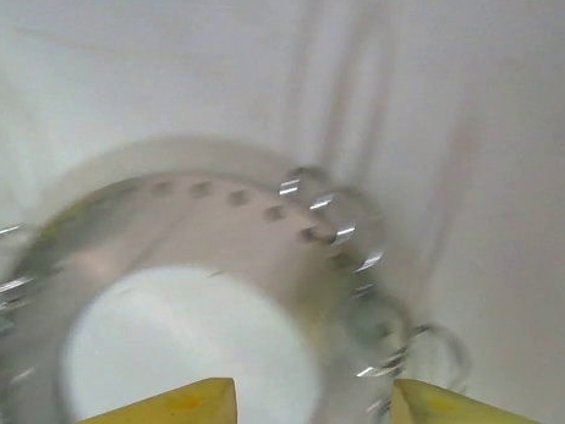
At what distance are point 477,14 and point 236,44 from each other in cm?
6.6

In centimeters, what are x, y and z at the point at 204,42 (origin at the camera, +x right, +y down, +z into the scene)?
(-2.2, -4.9, 14.1)

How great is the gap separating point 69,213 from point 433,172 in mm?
111

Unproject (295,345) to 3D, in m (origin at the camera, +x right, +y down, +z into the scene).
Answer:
(0.004, 0.040, 0.143)

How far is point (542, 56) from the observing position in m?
0.123

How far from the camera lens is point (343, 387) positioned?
14.1cm

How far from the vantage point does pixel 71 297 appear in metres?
0.156

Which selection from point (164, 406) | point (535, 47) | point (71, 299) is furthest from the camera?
point (71, 299)

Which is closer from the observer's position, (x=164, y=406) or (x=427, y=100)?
(x=164, y=406)

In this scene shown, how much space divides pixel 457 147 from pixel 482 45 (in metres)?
0.027

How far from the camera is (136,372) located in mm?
154

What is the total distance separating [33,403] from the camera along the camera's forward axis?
0.162 meters

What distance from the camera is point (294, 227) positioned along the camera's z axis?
5.50 inches

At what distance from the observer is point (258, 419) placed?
14.7 cm

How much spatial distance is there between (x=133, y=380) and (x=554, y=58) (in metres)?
0.155

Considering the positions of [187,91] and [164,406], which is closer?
[164,406]

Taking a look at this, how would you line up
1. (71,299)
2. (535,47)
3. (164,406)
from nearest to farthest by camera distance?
(164,406), (535,47), (71,299)

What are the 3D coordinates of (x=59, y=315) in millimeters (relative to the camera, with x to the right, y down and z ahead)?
(-72, 34, 157)

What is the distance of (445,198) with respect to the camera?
131mm

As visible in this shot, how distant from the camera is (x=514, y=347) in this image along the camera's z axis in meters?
0.130
